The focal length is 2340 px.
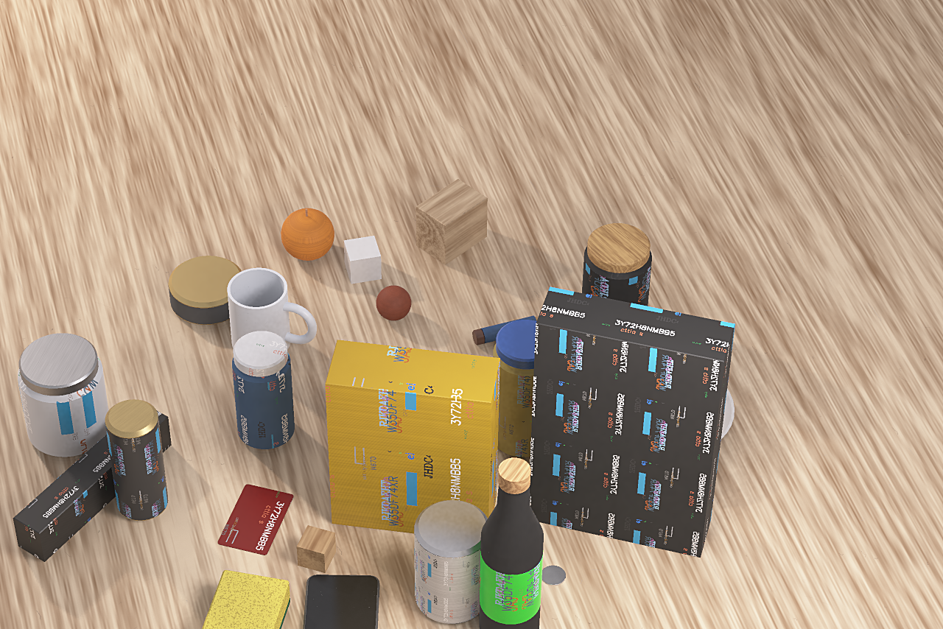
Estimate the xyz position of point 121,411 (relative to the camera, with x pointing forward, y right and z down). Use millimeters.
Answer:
(2343, -351, 97)

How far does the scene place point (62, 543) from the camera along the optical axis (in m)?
2.389

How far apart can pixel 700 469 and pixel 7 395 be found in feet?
2.535

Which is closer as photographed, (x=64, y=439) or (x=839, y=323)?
(x=64, y=439)

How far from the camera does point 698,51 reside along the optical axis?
299.2cm

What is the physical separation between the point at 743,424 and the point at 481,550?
420 mm

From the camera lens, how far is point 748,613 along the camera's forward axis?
2.336 meters

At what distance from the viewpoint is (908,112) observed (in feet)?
9.539

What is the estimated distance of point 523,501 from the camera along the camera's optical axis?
2.174 meters

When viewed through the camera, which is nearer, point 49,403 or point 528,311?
point 49,403

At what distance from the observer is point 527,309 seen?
2.647 metres

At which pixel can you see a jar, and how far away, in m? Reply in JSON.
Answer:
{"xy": [618, 264], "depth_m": 2.531}

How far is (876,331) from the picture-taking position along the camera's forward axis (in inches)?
103.47

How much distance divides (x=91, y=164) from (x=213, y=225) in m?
0.189

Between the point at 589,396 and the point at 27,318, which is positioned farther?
the point at 27,318

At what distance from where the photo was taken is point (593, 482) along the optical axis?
7.724ft

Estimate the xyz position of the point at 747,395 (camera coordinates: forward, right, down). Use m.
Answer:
(2.554, 0.302, 0.088)

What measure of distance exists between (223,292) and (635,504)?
55.4 cm
